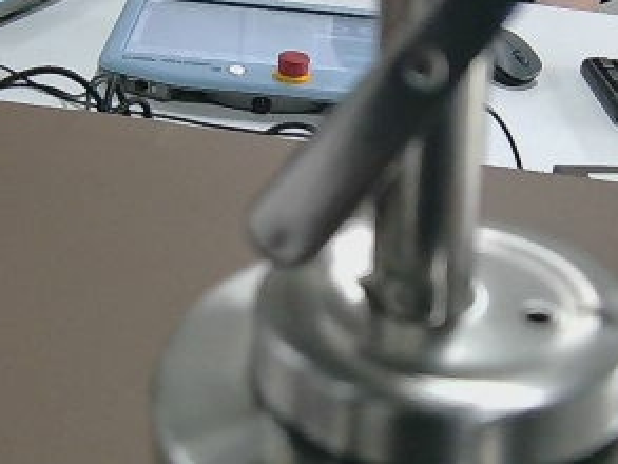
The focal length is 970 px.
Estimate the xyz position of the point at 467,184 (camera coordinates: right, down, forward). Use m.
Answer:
(0.025, -0.008, 0.155)

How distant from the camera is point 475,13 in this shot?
0.138 meters

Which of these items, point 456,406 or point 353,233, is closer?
point 456,406

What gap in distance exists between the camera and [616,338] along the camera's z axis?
0.535ft

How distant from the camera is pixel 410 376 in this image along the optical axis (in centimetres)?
15.2

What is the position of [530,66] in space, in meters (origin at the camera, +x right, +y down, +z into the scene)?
(0.228, -0.170, 0.995)

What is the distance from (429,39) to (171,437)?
3.13 inches

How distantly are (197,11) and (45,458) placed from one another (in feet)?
2.316

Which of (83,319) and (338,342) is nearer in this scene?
(338,342)

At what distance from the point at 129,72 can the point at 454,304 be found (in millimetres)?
730

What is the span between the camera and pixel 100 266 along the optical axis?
0.462 m

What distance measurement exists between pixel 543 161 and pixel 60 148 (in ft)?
1.487

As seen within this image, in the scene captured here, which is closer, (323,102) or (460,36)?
(460,36)

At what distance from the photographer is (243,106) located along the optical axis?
2.810ft

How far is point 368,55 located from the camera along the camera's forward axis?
3.073 ft

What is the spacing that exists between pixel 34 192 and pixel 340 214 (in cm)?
38.6

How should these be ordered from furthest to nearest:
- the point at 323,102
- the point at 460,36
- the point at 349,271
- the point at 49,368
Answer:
the point at 323,102 → the point at 49,368 → the point at 349,271 → the point at 460,36

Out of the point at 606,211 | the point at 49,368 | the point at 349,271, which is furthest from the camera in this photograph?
the point at 606,211

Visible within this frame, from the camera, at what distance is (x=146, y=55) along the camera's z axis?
87.9cm

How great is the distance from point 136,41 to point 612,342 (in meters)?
0.798

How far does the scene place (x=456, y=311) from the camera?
0.163m

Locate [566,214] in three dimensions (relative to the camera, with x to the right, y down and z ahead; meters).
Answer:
(0.147, -0.010, 0.560)

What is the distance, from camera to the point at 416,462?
0.150m
